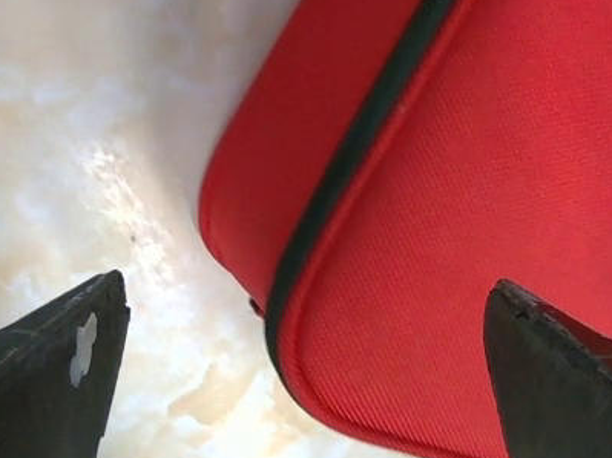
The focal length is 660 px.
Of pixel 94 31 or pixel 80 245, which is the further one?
pixel 80 245

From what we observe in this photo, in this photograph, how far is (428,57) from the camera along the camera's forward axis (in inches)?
6.86

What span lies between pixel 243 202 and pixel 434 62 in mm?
81

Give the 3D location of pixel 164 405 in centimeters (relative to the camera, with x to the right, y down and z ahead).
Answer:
(-6.2, 7.8, 29.3)

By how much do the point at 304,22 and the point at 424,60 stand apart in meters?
0.072

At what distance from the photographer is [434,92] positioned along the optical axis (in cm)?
17.7

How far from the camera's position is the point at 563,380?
0.340 ft

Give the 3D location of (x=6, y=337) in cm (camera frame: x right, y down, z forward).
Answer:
(-4.7, 1.7, 10.4)

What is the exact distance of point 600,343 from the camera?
0.105 m

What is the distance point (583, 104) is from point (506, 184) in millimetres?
33

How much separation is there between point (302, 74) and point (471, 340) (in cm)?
10.0

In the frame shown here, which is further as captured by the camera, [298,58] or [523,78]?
[298,58]

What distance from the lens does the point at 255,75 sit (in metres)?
0.256

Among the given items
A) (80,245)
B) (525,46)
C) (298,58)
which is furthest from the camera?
(80,245)

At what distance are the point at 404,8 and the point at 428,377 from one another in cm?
10.9

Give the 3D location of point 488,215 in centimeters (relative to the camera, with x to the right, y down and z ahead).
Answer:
(5.3, -0.4, 19.2)

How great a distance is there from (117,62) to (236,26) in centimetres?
4.6

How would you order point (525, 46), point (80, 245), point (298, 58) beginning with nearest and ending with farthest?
point (525, 46), point (298, 58), point (80, 245)

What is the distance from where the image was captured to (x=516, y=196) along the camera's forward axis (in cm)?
19.4

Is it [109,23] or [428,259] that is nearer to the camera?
[428,259]

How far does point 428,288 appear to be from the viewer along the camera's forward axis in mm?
193

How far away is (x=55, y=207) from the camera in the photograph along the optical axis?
0.797 ft

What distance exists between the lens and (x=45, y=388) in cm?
10.4
